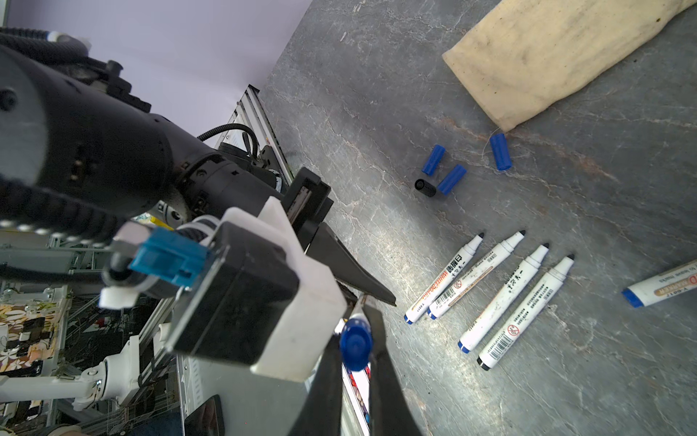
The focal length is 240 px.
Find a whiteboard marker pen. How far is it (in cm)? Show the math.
Location: (550, 282)
Edges: (481, 367), (573, 254)
Size in the image = √((573 - 481)² + (367 - 254)²) = 146 px
Physical size ≈ 12.4 cm
Distance from the camera = focal length × physical size / size in the image = 240 × 12.4 / 146 = 20.4 cm
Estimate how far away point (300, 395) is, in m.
0.373
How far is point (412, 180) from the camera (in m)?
0.317
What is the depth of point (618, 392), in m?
0.186
